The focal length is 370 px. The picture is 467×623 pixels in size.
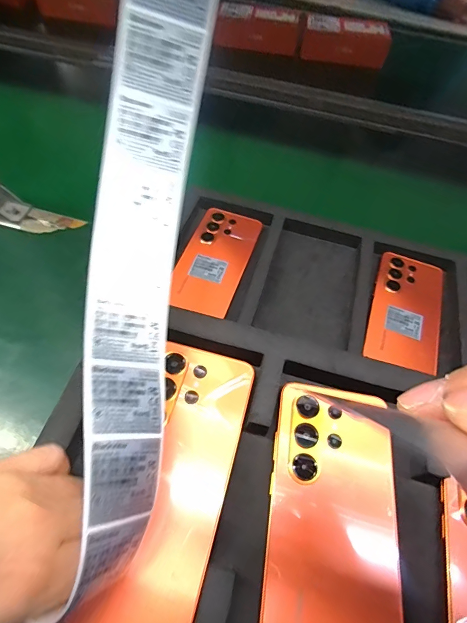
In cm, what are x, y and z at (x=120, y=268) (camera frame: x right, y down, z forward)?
(-6.3, -2.4, 20.9)

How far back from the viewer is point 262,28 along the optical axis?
0.86 metres

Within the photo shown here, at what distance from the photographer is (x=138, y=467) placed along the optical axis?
0.18 m

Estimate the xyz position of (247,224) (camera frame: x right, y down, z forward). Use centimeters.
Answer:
(1.8, -11.3, 48.8)

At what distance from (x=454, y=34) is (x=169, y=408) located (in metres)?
1.25

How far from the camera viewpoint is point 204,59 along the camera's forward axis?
0.20 metres

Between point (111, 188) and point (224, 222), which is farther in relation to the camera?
point (224, 222)

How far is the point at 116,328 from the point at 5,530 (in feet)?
0.32

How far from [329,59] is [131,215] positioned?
84.9 cm

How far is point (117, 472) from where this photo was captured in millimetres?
173

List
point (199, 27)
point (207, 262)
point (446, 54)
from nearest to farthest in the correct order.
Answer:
point (199, 27)
point (207, 262)
point (446, 54)

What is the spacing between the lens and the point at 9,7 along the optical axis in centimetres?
89.6

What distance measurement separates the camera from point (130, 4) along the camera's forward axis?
0.615 feet

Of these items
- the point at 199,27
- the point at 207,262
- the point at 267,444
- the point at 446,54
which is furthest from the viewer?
the point at 446,54

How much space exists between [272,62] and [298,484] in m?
0.99

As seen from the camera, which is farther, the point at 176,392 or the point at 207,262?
the point at 207,262

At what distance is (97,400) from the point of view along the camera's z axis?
181mm

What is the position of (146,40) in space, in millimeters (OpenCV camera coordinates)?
(-45, -141, 195)

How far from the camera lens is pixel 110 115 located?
0.659ft

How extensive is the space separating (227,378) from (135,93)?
186mm

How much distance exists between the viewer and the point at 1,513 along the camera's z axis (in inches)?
6.30

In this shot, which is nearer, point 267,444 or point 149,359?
point 149,359

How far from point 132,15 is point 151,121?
0.158ft
